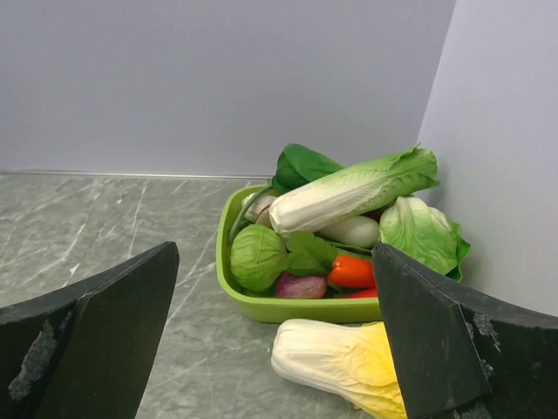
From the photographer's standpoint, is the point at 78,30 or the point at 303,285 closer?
the point at 303,285

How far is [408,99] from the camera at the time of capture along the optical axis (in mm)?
705

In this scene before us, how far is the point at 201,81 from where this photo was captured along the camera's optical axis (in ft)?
2.31

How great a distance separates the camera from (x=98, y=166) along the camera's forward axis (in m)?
0.83

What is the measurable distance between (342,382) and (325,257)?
0.16 meters

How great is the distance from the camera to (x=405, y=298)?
0.351 ft

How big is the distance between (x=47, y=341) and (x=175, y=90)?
28.61 inches

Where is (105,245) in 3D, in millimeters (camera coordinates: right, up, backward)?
(-332, -70, -628)

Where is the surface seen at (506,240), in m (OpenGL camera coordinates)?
(0.283, -0.042, -0.433)

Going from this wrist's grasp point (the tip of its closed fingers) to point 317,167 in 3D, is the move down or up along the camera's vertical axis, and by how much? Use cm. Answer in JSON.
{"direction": "up", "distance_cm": 8.8}

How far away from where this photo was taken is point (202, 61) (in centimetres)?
68.2

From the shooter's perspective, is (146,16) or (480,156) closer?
(480,156)

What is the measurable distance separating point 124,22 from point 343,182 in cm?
51.3

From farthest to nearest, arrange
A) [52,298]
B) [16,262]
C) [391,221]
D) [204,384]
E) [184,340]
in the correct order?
[16,262]
[391,221]
[184,340]
[204,384]
[52,298]

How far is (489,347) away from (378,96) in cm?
71.0

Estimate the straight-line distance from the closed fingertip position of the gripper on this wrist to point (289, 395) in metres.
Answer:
0.35

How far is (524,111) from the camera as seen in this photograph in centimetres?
40.8

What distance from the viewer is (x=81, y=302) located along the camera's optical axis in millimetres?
83

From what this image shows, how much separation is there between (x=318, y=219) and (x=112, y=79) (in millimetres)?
534

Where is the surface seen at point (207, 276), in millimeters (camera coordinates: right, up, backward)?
(-130, -115, -576)

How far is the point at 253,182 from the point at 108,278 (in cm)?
71.4

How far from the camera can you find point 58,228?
66.4 centimetres

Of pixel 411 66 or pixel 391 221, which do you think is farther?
pixel 411 66

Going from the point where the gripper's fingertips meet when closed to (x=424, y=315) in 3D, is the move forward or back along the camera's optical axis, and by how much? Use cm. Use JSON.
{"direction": "back", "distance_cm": 5.6}

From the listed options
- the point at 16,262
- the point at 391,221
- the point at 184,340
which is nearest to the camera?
the point at 184,340

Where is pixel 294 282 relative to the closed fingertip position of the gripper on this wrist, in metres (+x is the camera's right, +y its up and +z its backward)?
(0.018, -0.086, -0.331)

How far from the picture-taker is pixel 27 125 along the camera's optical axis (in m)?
0.77
